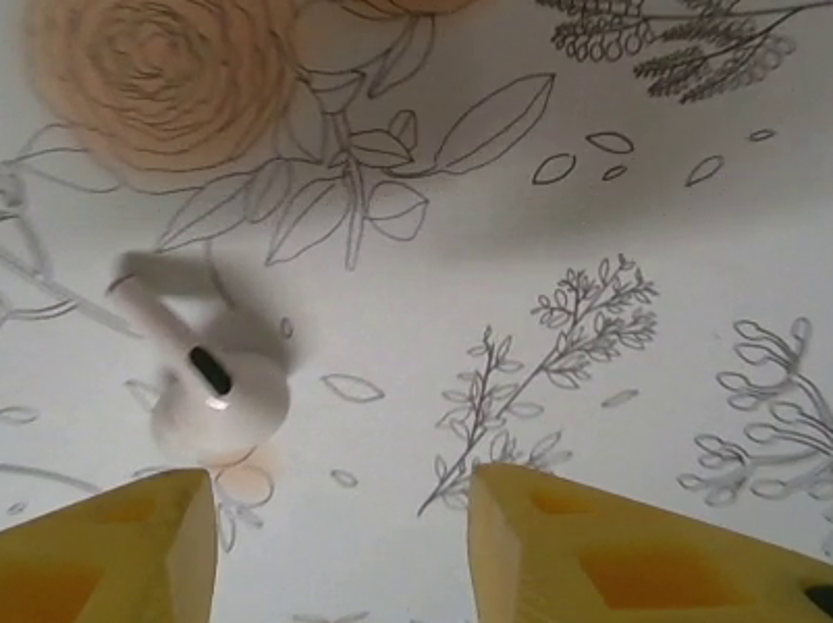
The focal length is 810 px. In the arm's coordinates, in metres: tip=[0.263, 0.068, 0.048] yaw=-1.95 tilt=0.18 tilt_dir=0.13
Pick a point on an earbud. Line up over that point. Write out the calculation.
Earbud: at (223, 403)
Going straight down, the gripper lands at: (358, 351)
Offset right in the picture ≈ -0.021 m
Offset up in the picture ≈ -0.005 m
Picture right, in the arm's axes = (cos(yaw), sin(yaw)) = (cos(-1.95), sin(-1.95)) = (-0.370, -0.929)
Picture up, in the arm's axes = (-sin(yaw), cos(yaw)) = (0.929, -0.370)
Move = offset right × picture right + offset up × picture up = -0.021 × (-0.370, -0.929) + (-0.005) × (0.929, -0.370) = (0.003, 0.021) m
Goal = tip + move = (0.263, 0.068) + (0.003, 0.021) = (0.266, 0.089) m
Distance to move = √(0.003² + 0.021²) = 0.021 m
Lined up before moving (within 0.02 m)? 0.021 ≥ 0.02, so no
